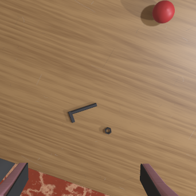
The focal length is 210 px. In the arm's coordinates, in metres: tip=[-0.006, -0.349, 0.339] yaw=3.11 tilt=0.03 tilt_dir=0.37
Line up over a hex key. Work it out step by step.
Hex key: pixel (80, 110)
Going straight down, the gripper lands at: (88, 105)
Gap right in the image ≈ -0.017 m
Gap up in the image ≈ -0.010 m
Image right, in the arm's axes = (cos(yaw), sin(yaw)) = (cos(3.11), sin(3.11)) = (-1.000, 0.032)
Image up, in the arm's axes = (-sin(yaw), cos(yaw)) = (-0.032, -1.000)
Move = gap right * image right + gap up * image up = -0.017 * (-1.000, 0.032) + (-0.010) * (-0.032, -1.000) = (0.017, 0.009) m
New position = tip + move = (-0.006, -0.349) + (0.017, 0.009) = (0.011, -0.340) m
Distance to move = sqrt(0.017^2 + 0.009^2) = 0.019 m
Lined up already (within 0.02 m)? 0.019 < 0.02, so yes
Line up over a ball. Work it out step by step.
Ball: pixel (163, 11)
Going straight down, the gripper lands at: (88, 105)
Gap right in the image ≈ 0.130 m
Gap up in the image ≈ 0.178 m
Image right, in the arm's axes = (cos(yaw), sin(yaw)) = (cos(3.11), sin(3.11)) = (-1.000, 0.032)
Image up, in the arm's axes = (-sin(yaw), cos(yaw)) = (-0.032, -1.000)
Move = gap right * image right + gap up * image up = 0.130 * (-1.000, 0.032) + 0.178 * (-0.032, -1.000) = (-0.136, -0.174) m
New position = tip + move = (-0.006, -0.349) + (-0.136, -0.174) = (-0.142, -0.523) m
Distance to move = sqrt((-0.136)^2 + (-0.174)^2) = 0.221 m
Lined up already (within 0.02 m)? 0.221 >= 0.02, so no
